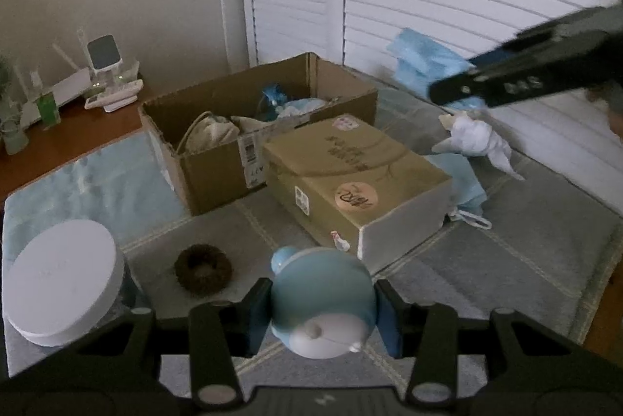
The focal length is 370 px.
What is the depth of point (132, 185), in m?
0.360
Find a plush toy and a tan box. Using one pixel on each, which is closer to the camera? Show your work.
Plush toy: pixel (324, 303), depth ≈ 12.2 cm
Tan box: pixel (365, 195), depth ≈ 25.0 cm
Compare the depths: 12.2 < 25.0
Closer to the camera: plush toy
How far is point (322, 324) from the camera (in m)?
0.122
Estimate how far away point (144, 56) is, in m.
0.846
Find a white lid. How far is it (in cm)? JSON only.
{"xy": [63, 283], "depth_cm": 18.1}
